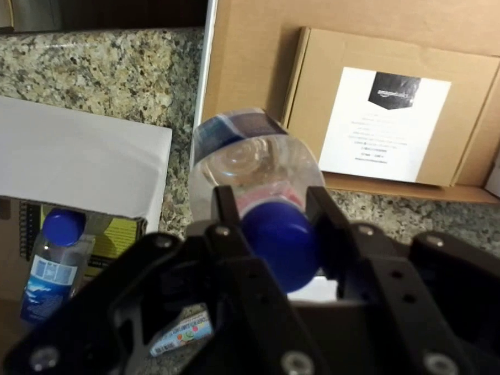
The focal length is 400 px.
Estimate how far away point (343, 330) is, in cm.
8.9
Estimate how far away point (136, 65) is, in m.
0.483
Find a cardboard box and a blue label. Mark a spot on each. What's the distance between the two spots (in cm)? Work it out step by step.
Cardboard box: pixel (370, 81), depth ≈ 46.3 cm
Blue label: pixel (46, 294), depth ≈ 47.6 cm
Offset in the image plane ≈ 44.9 cm
Depth offset = 47.6 - 46.3 = 1.3 cm
Total distance = sqrt(offset in the image plane^2 + depth offset^2) = sqrt(44.9^2 + 1.3^2) = 44.9 cm
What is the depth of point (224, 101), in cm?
49.8
